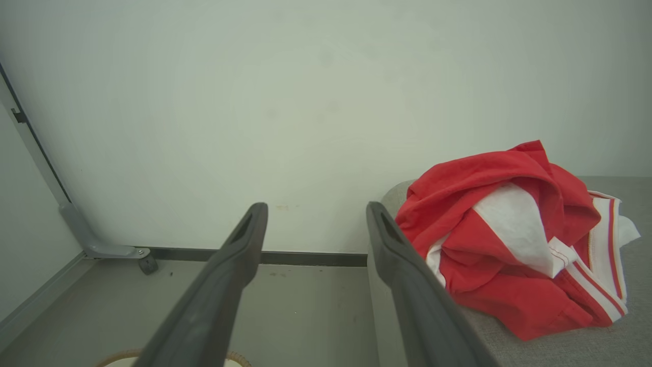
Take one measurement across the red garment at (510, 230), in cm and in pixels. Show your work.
Real size ≈ 16.0 cm
Edges: (497, 151), (530, 339)
Apparent size = sqrt((530 - 497)^2 + (339 - 151)^2) = 191 px
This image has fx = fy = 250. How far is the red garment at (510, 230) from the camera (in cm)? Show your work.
Depth = focal length * real size / apparent size = 250 * 16.0 / 191 = 20.9 cm
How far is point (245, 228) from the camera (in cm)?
9.3
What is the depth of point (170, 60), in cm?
51.8
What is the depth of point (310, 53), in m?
0.483
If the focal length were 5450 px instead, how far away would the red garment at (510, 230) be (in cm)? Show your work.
Depth = focal length * real size / apparent size = 5450 * 16.0 / 191 = 456.5 cm
